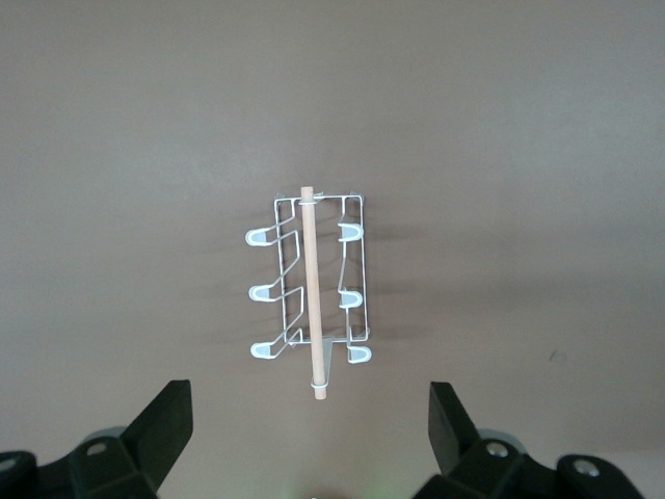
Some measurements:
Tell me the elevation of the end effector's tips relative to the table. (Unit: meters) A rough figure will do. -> 0.47
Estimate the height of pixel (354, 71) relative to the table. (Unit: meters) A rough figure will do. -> 0.00
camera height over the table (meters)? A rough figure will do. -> 0.62
